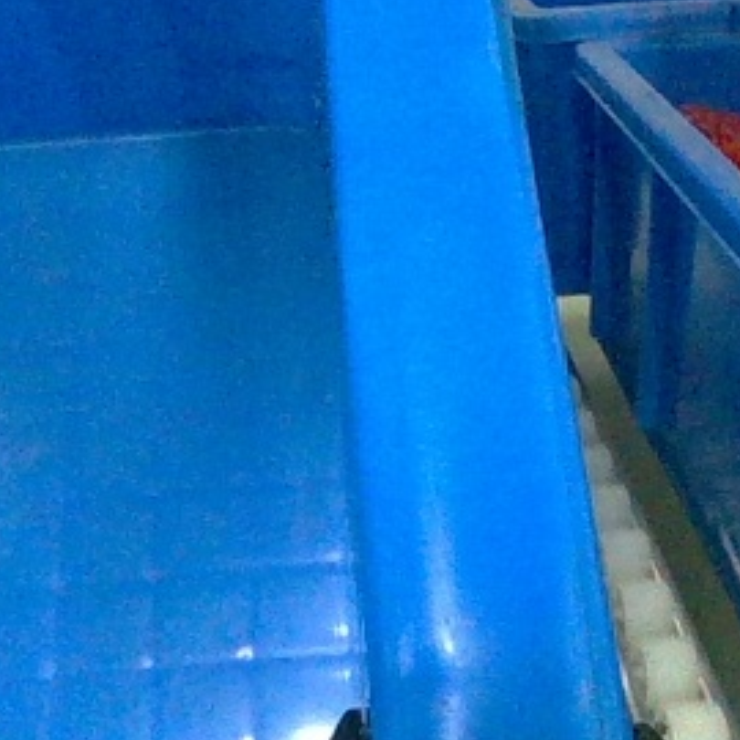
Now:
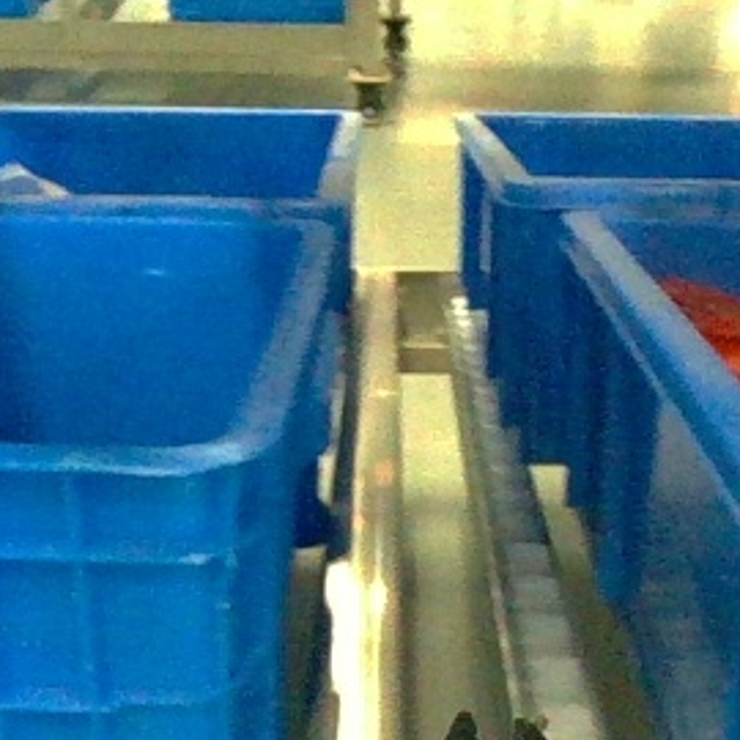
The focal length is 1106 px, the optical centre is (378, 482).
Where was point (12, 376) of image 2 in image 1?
hidden
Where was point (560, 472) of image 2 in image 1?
[583, 303]
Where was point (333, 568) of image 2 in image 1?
hidden
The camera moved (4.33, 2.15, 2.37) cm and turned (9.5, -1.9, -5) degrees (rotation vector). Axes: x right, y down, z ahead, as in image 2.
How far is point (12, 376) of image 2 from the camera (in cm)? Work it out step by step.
Same point in image 1: hidden, so can't triangulate
Estimated depth ≈ 61.9 cm
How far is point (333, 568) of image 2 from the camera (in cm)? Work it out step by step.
Same point in image 1: hidden, so can't triangulate
Estimated depth ≈ 54.9 cm
